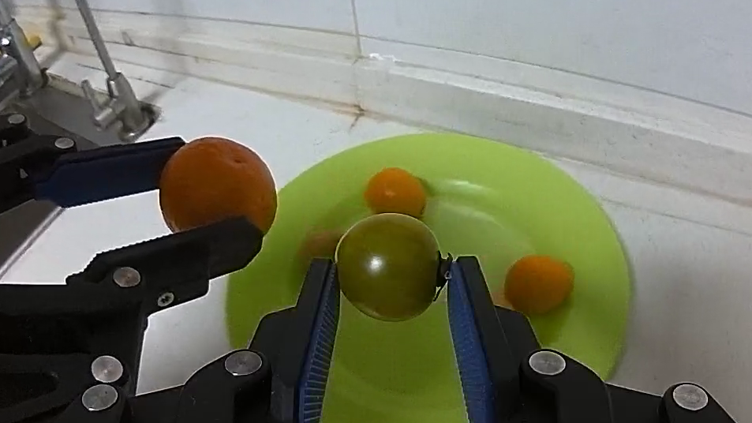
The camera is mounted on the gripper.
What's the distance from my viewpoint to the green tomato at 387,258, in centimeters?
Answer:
The camera is 11.5 cm from the green tomato at 387,258.
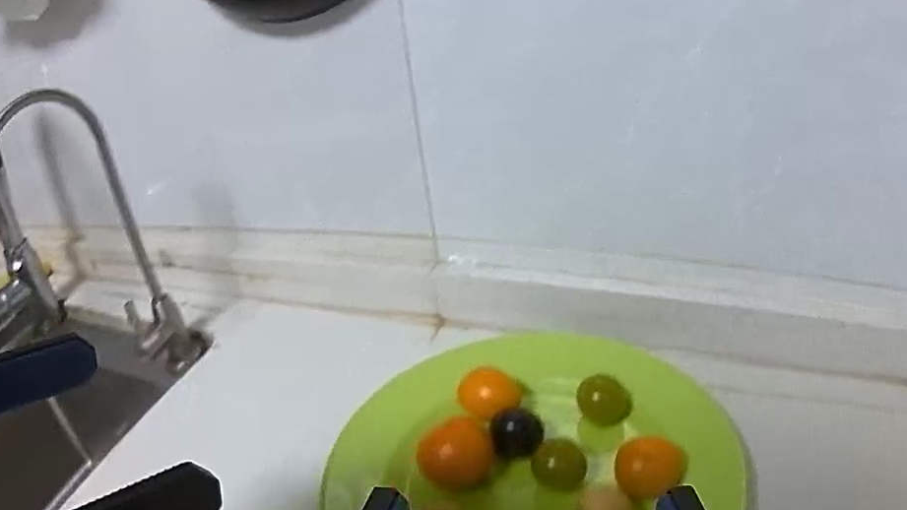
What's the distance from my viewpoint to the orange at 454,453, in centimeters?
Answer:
The camera is 29.1 cm from the orange at 454,453.
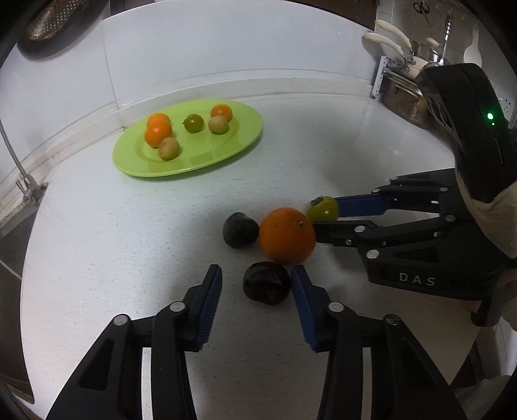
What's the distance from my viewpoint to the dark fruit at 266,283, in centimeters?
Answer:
The camera is 11.3 cm from the dark fruit at 266,283.
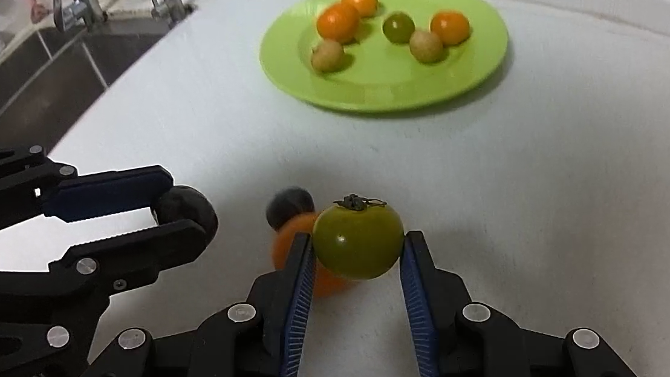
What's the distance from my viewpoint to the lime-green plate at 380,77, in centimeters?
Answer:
The camera is 29.1 cm from the lime-green plate at 380,77.
